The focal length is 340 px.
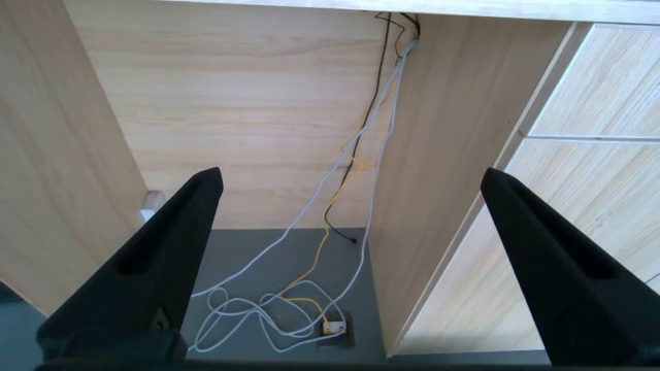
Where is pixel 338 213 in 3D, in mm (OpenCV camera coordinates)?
(21, 65, 1140)

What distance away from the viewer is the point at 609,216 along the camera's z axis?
0.50 metres

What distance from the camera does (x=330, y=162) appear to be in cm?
98.7

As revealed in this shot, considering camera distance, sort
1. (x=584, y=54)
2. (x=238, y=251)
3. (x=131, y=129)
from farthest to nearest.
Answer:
1. (x=238, y=251)
2. (x=131, y=129)
3. (x=584, y=54)

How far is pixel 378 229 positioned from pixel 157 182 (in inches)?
25.86

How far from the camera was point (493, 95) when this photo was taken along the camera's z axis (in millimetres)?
446

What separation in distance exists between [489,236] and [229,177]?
2.437 ft

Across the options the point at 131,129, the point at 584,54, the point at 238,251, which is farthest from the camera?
the point at 238,251

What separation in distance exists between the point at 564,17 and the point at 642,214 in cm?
36.5

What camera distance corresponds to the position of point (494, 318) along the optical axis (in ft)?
2.41

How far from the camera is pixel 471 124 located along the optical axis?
49.9cm

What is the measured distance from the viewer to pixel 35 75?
0.60 meters

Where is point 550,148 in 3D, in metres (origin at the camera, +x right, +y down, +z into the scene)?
(0.251, -0.053, 0.399)

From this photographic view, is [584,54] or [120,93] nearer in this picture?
[584,54]

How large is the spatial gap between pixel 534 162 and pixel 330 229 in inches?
32.24

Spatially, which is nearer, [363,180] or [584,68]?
[584,68]

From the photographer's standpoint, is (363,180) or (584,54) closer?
(584,54)

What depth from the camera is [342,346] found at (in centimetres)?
95.6

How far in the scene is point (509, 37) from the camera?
0.41m

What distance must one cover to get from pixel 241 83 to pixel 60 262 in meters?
0.52

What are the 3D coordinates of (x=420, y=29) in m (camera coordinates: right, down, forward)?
(0.178, -0.336, 0.701)

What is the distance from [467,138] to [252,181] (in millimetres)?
673

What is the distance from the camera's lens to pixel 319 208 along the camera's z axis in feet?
3.66
